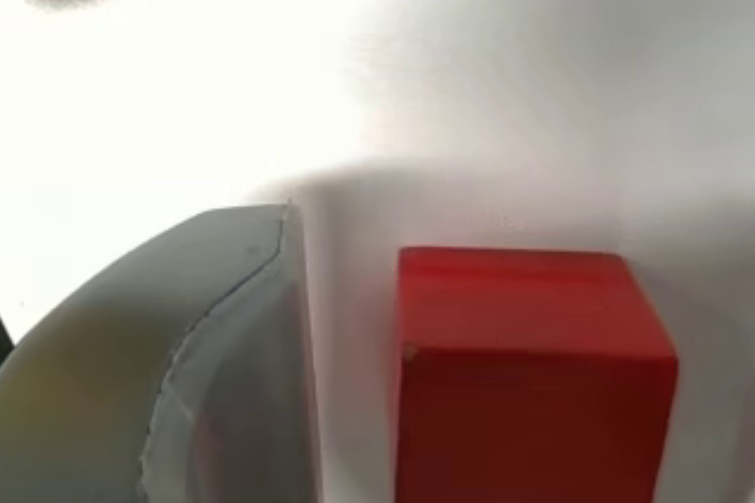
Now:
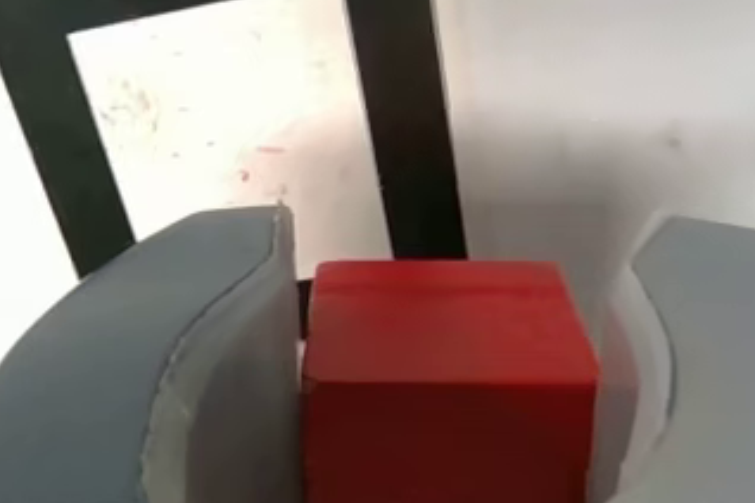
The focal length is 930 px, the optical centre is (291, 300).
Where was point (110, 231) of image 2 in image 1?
out of view
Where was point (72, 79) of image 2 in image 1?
out of view
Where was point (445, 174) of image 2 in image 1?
hidden
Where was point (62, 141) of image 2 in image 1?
out of view
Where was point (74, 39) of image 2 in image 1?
out of view
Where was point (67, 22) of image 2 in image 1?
out of view
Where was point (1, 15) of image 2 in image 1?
out of view
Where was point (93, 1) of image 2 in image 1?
out of view
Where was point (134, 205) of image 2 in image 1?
out of view
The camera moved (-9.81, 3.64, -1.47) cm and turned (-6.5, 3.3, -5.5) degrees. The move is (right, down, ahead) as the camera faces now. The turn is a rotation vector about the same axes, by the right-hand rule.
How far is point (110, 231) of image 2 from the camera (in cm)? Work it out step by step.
Match in image 1: out of view, so can't triangulate
Estimated depth: about 22.9 cm
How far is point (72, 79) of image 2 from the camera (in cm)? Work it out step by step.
Match in image 1: out of view, so can't triangulate
Estimated depth: about 20.9 cm
